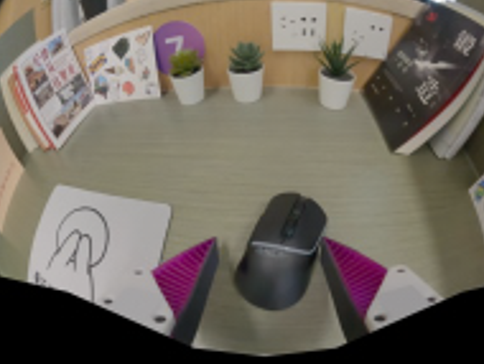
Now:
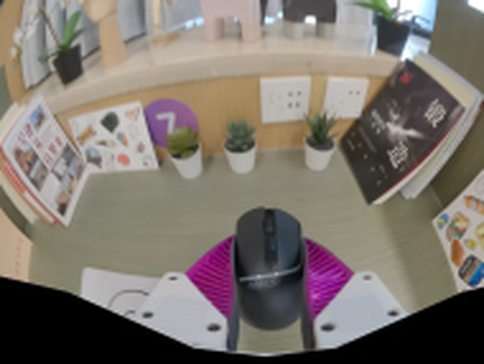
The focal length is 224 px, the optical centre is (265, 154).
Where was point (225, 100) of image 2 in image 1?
[234, 23]
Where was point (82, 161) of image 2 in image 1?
[90, 91]
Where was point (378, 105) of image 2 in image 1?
[404, 46]
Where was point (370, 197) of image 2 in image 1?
[395, 144]
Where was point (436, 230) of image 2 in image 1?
[474, 202]
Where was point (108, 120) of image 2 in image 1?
[119, 46]
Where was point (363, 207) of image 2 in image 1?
[385, 154]
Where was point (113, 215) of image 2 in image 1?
[102, 136]
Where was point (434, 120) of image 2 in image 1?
[464, 49]
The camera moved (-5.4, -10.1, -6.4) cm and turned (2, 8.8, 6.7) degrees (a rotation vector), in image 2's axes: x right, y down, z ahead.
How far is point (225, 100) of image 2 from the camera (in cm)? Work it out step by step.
Match in image 1: (234, 23)
Lens distortion: too large to triangulate
Depth by eye ≈ 37.6 cm
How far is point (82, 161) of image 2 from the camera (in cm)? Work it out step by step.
Match in image 1: (90, 91)
Lens distortion: too large to triangulate
Depth by eye ≈ 39.3 cm
